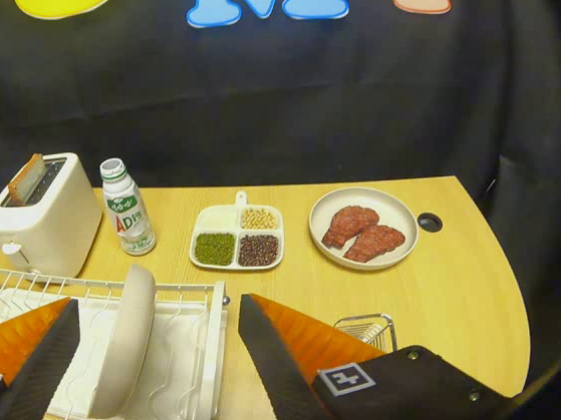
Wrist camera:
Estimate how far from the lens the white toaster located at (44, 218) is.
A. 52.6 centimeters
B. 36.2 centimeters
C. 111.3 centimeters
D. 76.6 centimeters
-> B
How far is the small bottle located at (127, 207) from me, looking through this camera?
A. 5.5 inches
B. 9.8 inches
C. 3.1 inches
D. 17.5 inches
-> D
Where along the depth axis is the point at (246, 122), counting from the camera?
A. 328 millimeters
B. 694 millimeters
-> B
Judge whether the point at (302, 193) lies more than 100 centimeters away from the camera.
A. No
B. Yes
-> A
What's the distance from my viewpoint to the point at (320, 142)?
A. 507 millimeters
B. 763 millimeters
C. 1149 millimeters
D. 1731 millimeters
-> B
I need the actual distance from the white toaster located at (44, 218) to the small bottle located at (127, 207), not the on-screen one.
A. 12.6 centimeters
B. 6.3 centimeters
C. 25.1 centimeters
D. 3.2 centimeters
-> A
